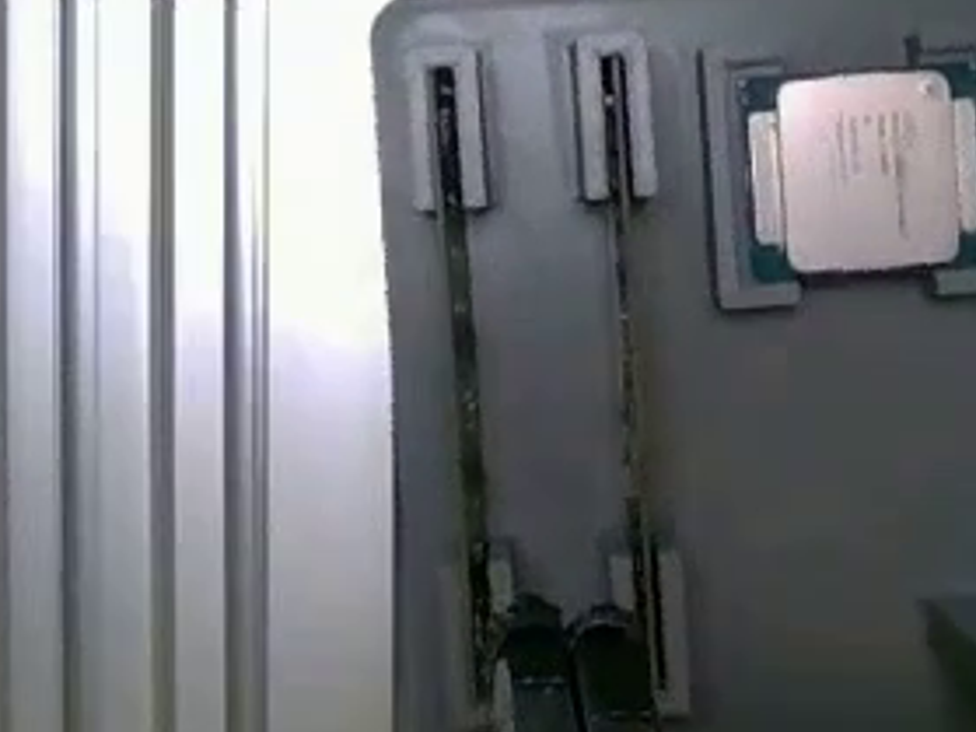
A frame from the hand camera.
Does the square silver processor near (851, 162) have to move left or right to be centred horizontally in the picture?

Left

Considering only width, is the square silver processor too wide to pass between fingers opened to 6 centimeters?

No

